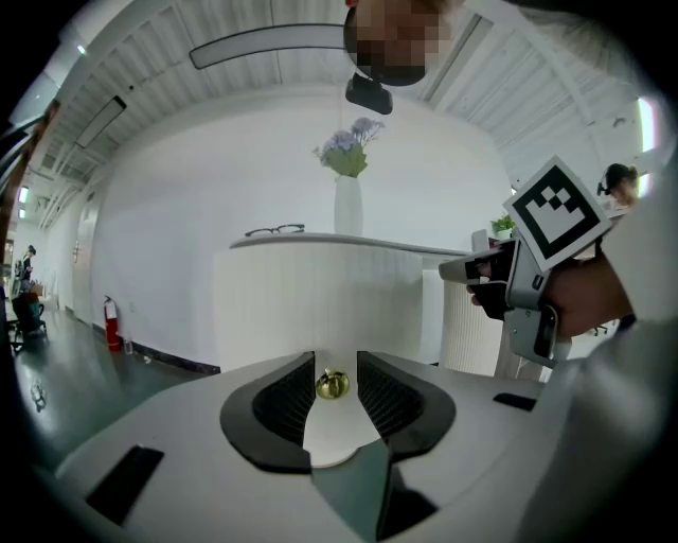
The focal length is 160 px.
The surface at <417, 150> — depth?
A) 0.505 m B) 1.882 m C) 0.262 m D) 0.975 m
D
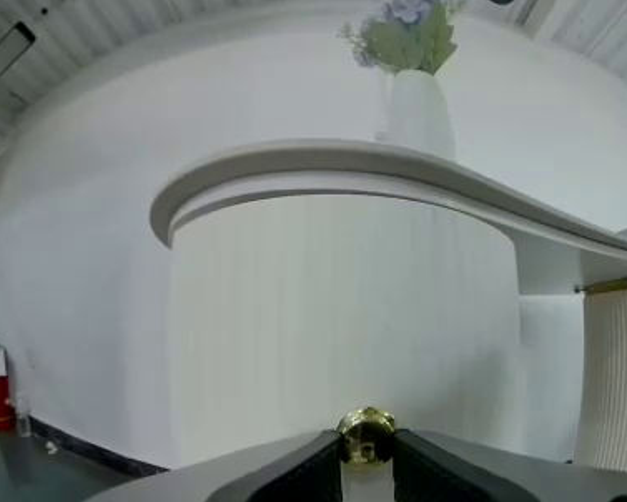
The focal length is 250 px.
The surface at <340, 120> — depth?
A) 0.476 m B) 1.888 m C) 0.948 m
C
